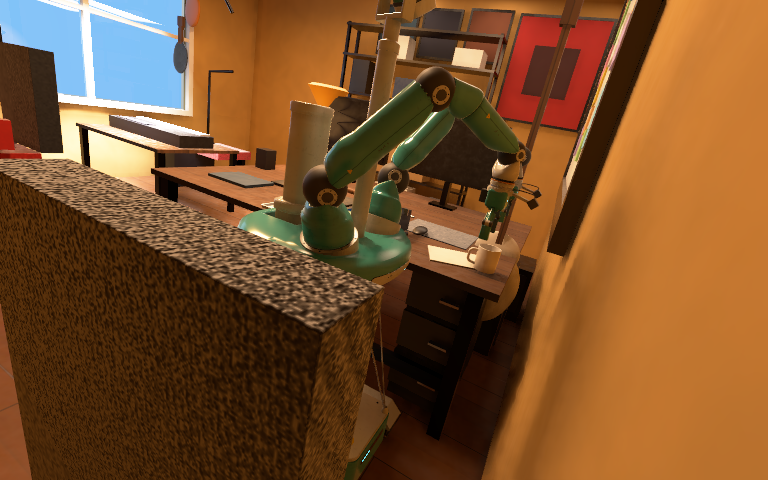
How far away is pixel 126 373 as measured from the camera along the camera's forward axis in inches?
13.65

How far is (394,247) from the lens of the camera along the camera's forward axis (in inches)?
41.39

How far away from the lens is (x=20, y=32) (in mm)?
3218

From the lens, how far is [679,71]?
0.476 meters

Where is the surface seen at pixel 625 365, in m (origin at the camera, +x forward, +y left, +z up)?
(0.304, -0.209, -0.109)

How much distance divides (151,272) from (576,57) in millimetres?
4289

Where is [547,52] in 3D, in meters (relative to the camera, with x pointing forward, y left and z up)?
(3.621, -1.687, 1.935)

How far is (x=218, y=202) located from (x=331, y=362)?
4.250m

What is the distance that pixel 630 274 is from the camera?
379mm

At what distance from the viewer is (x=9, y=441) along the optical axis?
1171mm

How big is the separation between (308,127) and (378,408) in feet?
3.371

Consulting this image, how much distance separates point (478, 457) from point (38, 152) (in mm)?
3114

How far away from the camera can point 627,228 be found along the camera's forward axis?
461mm

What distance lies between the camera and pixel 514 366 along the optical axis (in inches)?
68.39

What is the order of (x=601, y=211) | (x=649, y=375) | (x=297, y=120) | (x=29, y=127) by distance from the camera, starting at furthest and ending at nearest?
(x=29, y=127) → (x=297, y=120) → (x=601, y=211) → (x=649, y=375)

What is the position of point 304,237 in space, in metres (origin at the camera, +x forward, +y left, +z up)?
(0.905, 0.205, 0.006)

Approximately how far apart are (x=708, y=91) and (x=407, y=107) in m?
0.511

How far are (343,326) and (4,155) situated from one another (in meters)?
2.983

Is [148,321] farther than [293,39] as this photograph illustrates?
No

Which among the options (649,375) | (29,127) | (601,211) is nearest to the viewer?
(649,375)

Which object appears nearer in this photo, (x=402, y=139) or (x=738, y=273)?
(x=738, y=273)

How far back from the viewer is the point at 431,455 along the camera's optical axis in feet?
4.686

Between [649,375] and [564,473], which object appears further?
[564,473]
